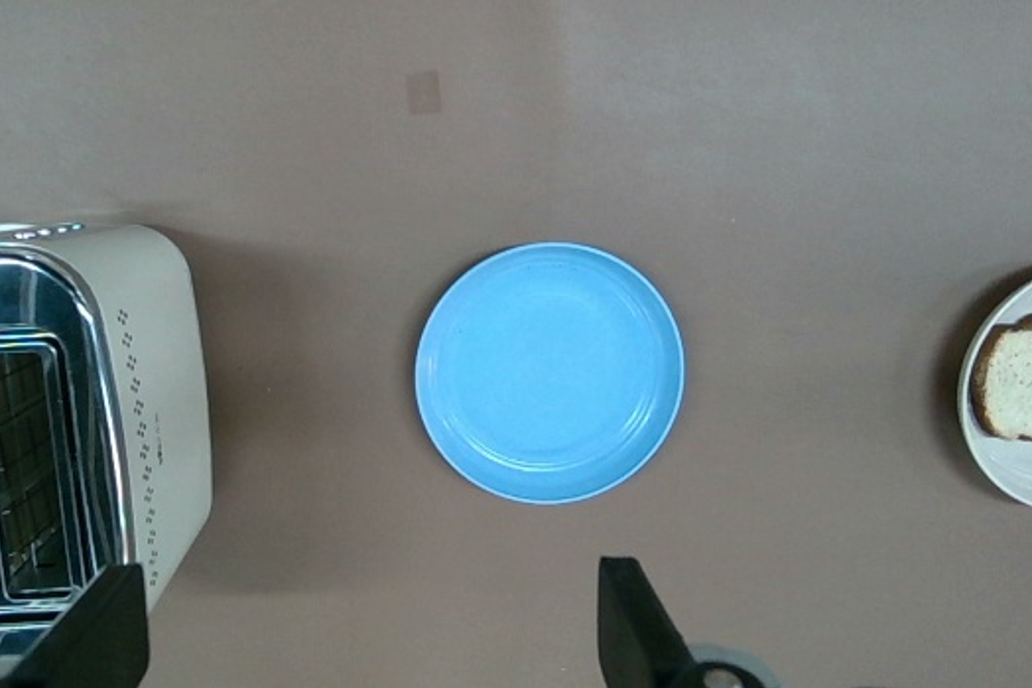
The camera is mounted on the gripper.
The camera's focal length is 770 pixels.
Question: teleop here, will the blue plate fit between the pads at 400 mm open?
A: Yes B: No
Answer: A

Question: What distance is the blue plate from the camera at?
A: 141 mm B: 1163 mm C: 575 mm D: 284 mm
Answer: C

Question: how far apart the blue plate at (x=548, y=365) and the toaster at (x=62, y=332)
A: 337 mm B: 36 mm C: 76 mm D: 160 mm
Answer: A

